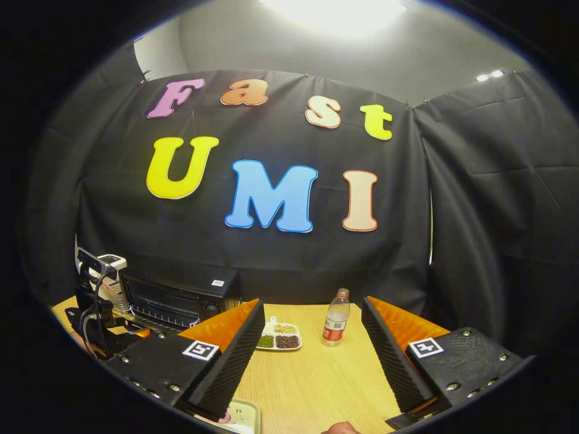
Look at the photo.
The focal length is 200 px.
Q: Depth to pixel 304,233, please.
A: Somewhere near 72.4 cm.
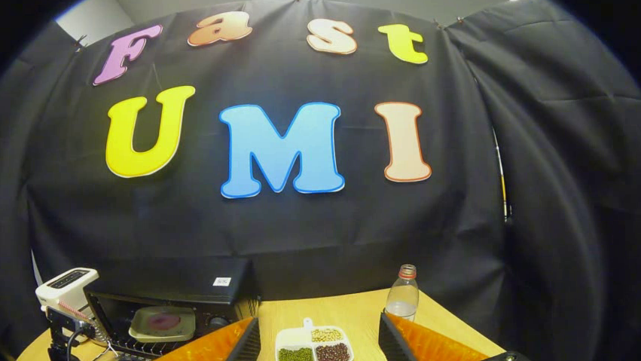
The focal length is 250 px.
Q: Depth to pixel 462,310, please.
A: Somewhere near 66.7 cm.
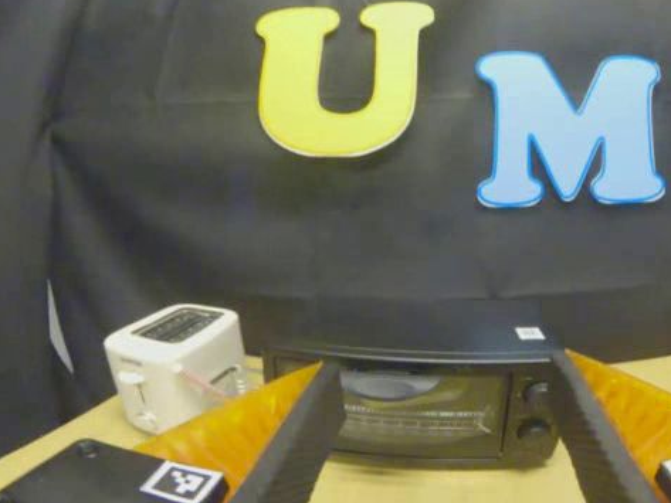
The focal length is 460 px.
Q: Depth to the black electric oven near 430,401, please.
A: Somewhere near 50.6 cm.
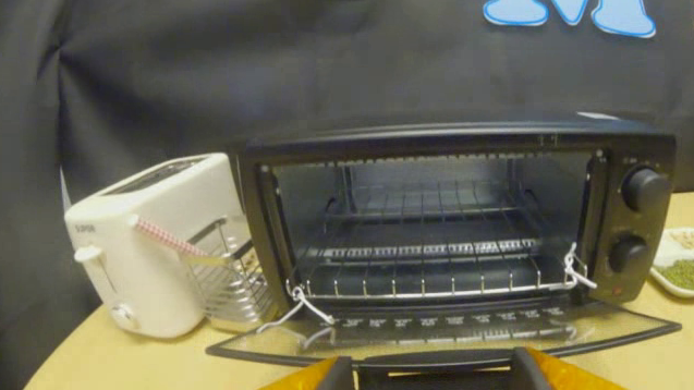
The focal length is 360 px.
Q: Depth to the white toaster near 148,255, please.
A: Somewhere near 30.2 cm.
